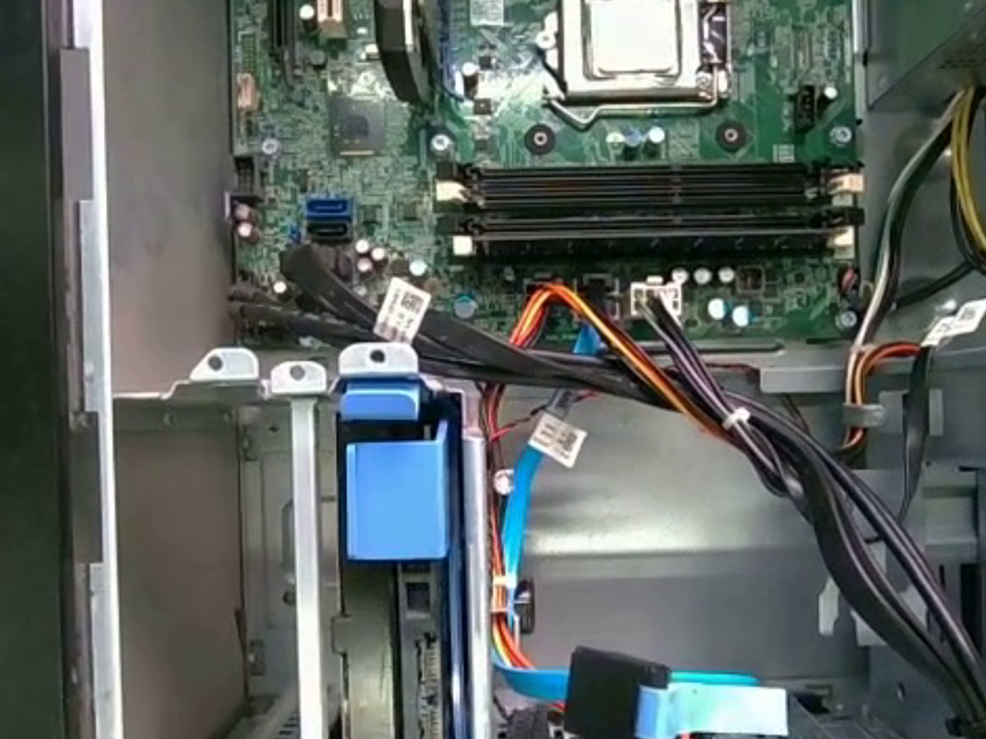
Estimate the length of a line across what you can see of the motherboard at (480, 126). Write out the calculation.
Actual size ≈ 24.5 cm
Edge pixels: (232, 126), (855, 126)
Size in the image = 855 - 232 = 623 px
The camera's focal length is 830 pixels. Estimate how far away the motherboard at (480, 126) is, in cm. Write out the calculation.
Distance from the camera = focal length · actual size / size in the image = 830 · 24.5 / 623 = 32.6 cm
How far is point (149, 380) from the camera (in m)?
0.24
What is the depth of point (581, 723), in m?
0.14
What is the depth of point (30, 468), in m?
0.17
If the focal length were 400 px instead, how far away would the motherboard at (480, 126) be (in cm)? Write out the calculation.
Distance from the camera = focal length · actual size / size in the image = 400 · 24.5 / 623 = 15.7 cm
